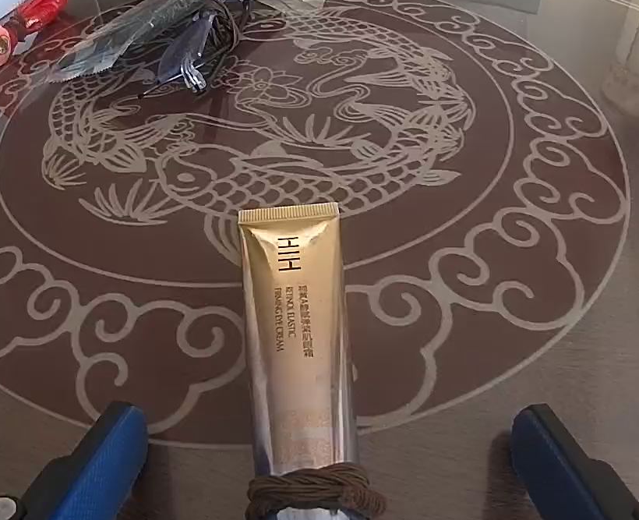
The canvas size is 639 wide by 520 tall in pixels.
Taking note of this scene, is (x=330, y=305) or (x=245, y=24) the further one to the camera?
(x=245, y=24)

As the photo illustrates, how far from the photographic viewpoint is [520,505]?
0.101 meters

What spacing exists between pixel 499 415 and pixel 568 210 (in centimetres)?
9.0

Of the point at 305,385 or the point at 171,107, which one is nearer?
the point at 305,385

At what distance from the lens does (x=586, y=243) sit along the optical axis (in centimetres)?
15.4

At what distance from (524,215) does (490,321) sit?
5.0 cm

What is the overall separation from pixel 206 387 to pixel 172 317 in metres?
0.026

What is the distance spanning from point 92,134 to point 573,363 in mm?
213

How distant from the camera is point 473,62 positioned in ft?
0.763

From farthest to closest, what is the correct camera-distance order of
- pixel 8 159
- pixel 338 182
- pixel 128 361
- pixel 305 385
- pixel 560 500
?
pixel 8 159
pixel 338 182
pixel 128 361
pixel 305 385
pixel 560 500

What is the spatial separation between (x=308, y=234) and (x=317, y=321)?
0.023 metres

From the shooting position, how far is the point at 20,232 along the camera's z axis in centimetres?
16.2

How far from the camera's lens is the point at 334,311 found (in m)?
0.113

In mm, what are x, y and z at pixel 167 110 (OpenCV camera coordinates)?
(-70, -69, 207)

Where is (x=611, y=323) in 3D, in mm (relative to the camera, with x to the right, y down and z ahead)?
(94, 20, 133)

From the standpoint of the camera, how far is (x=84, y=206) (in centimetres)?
16.9

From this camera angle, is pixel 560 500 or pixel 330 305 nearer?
pixel 560 500

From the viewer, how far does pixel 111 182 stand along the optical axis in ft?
0.580

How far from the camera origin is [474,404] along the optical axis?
0.119 m

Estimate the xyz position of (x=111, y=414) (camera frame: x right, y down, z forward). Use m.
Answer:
(-0.049, 0.036, 0.101)

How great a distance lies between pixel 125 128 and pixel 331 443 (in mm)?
170

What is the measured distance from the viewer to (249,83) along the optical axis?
0.718 feet

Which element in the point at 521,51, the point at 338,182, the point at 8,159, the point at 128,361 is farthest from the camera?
the point at 521,51
